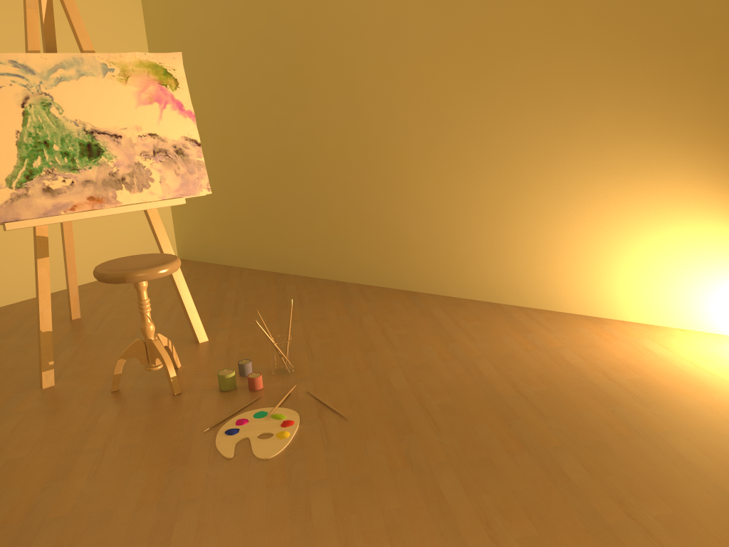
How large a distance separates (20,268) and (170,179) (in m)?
1.81

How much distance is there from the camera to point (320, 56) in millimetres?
3885

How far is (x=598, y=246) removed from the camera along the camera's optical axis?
10.3 ft

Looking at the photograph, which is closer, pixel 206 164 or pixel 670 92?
pixel 670 92

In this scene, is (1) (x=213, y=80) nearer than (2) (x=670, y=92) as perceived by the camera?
No

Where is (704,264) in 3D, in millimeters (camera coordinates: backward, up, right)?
(-2883, 41, 1553)

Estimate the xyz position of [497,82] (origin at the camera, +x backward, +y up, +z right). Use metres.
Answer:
(-3.25, 0.98, 0.69)

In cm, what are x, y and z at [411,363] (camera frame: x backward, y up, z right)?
(-281, -40, 21)

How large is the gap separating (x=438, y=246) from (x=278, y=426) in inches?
68.3

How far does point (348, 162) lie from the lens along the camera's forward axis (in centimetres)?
395

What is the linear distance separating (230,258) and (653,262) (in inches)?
119

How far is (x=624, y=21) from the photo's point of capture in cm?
284

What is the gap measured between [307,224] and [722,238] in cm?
247

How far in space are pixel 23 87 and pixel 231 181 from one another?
1959 mm

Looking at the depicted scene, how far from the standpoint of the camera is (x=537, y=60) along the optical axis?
10.2 feet

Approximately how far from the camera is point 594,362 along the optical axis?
8.85ft

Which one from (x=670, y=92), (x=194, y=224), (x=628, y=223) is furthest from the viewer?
(x=194, y=224)

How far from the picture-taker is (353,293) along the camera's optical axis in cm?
394

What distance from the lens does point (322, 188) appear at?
4129 millimetres

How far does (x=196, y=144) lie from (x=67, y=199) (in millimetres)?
680

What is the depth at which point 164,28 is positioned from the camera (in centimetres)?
467

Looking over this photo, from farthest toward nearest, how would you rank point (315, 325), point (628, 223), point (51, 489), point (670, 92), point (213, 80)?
point (213, 80), point (315, 325), point (628, 223), point (670, 92), point (51, 489)

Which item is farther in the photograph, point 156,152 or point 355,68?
point 355,68
